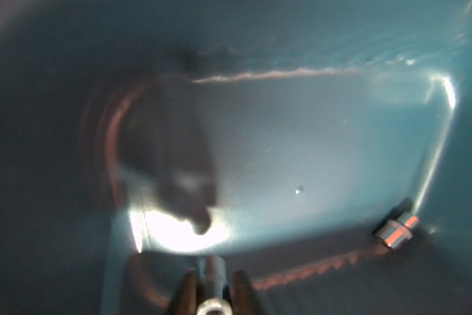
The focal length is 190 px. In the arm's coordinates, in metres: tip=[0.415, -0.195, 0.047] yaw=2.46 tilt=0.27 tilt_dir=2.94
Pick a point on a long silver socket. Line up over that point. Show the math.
Long silver socket: pixel (214, 310)
Going straight down, the gripper lands at: (214, 280)
Error right in the image ≈ -0.003 m
Error up in the image ≈ -0.004 m
Image right, in the arm's axes = (cos(yaw), sin(yaw)) = (cos(2.46), sin(2.46)) = (-0.777, 0.630)
Image up, in the arm's axes = (-sin(yaw), cos(yaw)) = (-0.630, -0.777)
Move = error right × image right + error up × image up = -0.003 × (-0.777, 0.630) + (-0.004) × (-0.630, -0.777) = (0.005, 0.001) m
New position = tip + move = (0.415, -0.195) + (0.005, 0.001) = (0.420, -0.194) m
Distance to move = √(0.005² + 0.001²) = 0.005 m
Lined up to begin with (within 0.02 m)? 0.005 < 0.02, so yes
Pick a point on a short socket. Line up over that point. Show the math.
Short socket: pixel (395, 231)
Going straight down, the gripper lands at: (214, 280)
Error right in the image ≈ 0.148 m
Error up in the image ≈ -0.013 m, ignoring height (the point only appears above the landing spot because of the viewpoint)
Image right, in the arm's axes = (cos(yaw), sin(yaw)) = (cos(2.46), sin(2.46)) = (-0.777, 0.630)
Image up, in the arm's axes = (-sin(yaw), cos(yaw)) = (-0.630, -0.777)
Move = error right × image right + error up × image up = 0.148 × (-0.777, 0.630) + (-0.013) × (-0.630, -0.777) = (-0.107, 0.103) m
New position = tip + move = (0.415, -0.195) + (-0.107, 0.103) = (0.308, -0.092) m
Distance to move = √((-0.107)² + 0.103²) = 0.149 m
Lined up to begin with (within 0.02 m)? 0.149 ≥ 0.02, so no
